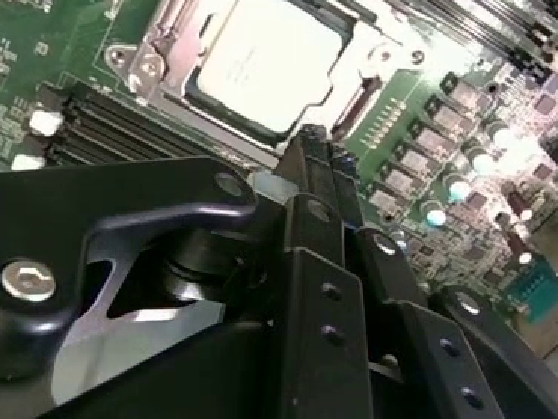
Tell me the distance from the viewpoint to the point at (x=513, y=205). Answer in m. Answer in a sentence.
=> The point at (x=513, y=205) has a depth from the camera of 0.246 m.
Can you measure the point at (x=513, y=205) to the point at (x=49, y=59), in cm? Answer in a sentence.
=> A string stretched from the point at (x=513, y=205) to the point at (x=49, y=59) would measure 19.0 cm.
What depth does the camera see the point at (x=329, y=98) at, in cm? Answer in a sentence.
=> The depth of the point at (x=329, y=98) is 21.9 cm.
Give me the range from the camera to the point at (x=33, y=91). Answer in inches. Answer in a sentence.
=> From where the picture was taken, the point at (x=33, y=91) is about 8.8 in away.
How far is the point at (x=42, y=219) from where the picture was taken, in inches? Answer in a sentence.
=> The point at (x=42, y=219) sits 3.2 in from the camera.
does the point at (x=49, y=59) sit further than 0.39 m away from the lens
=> Nope
